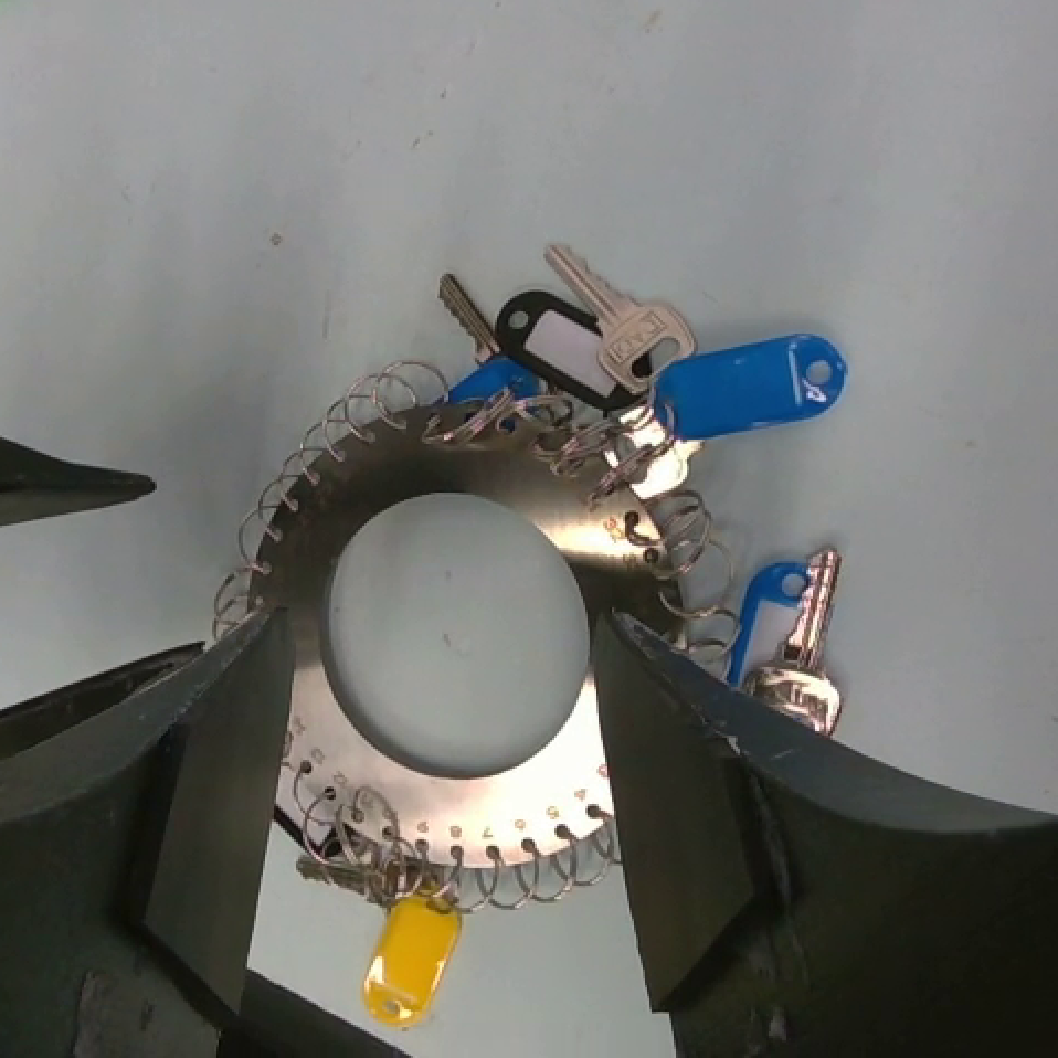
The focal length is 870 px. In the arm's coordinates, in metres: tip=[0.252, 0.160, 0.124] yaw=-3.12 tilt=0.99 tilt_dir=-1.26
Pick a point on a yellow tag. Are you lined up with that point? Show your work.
Yellow tag: at (407, 964)
Going straight down, the gripper lands at: (602, 604)
Gap right in the image ≈ -0.063 m
Gap up in the image ≈ -0.114 m
Image right, in the arm's axes = (cos(yaw), sin(yaw)) = (cos(-3.12), sin(-3.12)) = (-1.000, -0.022)
Image up, in the arm's axes = (-sin(yaw), cos(yaw)) = (0.022, -1.000)
Move = gap right × image right + gap up × image up = -0.063 × (-1.000, -0.022) + (-0.114) × (0.022, -1.000) = (0.060, 0.115) m
Goal = tip + move = (0.252, 0.160) + (0.060, 0.115) = (0.312, 0.275) m
Length of the move = √(0.060² + 0.115²) = 0.130 m
Lined up (within 0.02 m)? 0.130 ≥ 0.02, so no
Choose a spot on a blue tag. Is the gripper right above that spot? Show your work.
Blue tag: at (776, 383)
Going straight down, the gripper lands at: (602, 604)
Gap right in the image ≈ 0.049 m
Gap up in the image ≈ 0.057 m
Image right, in the arm's axes = (cos(yaw), sin(yaw)) = (cos(-3.12), sin(-3.12)) = (-1.000, -0.022)
Image up, in the arm's axes = (-sin(yaw), cos(yaw)) = (0.022, -1.000)
Move = gap right × image right + gap up × image up = 0.049 × (-1.000, -0.022) + 0.057 × (0.022, -1.000) = (-0.048, -0.058) m
Goal = tip + move = (0.252, 0.160) + (-0.048, -0.058) = (0.204, 0.102) m
Length of the move = √((-0.048)² + (-0.058)²) = 0.075 m
Lined up (within 0.02 m)? 0.075 ≥ 0.02, so no
